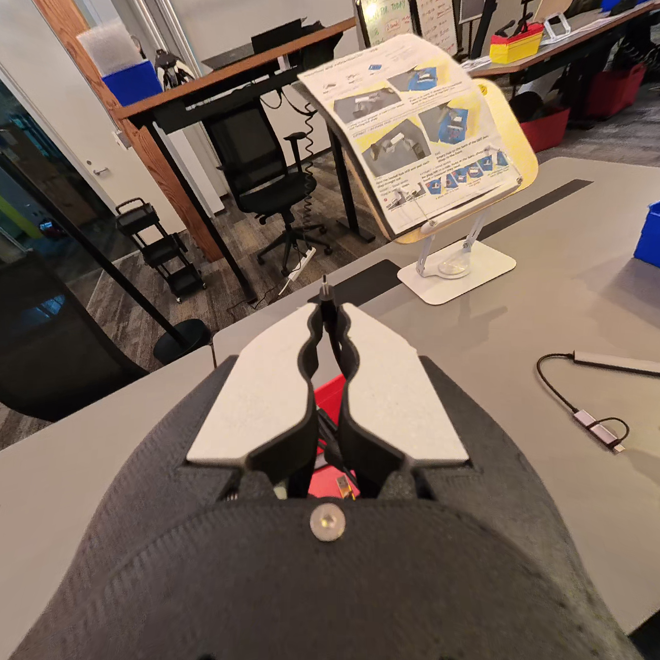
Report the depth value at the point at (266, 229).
298.0 cm

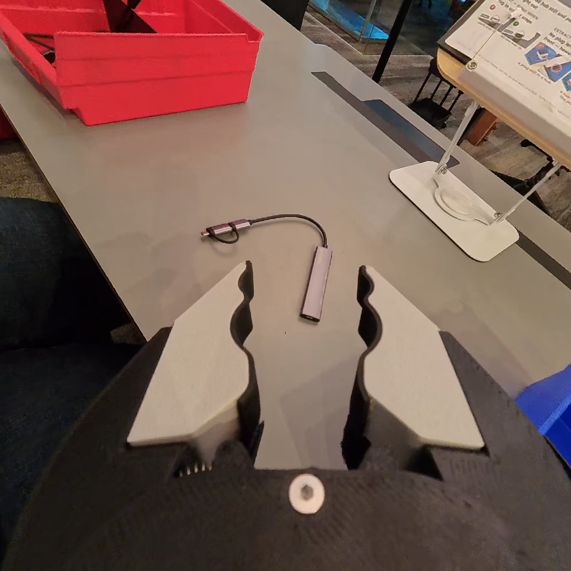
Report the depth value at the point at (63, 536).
4.9 cm

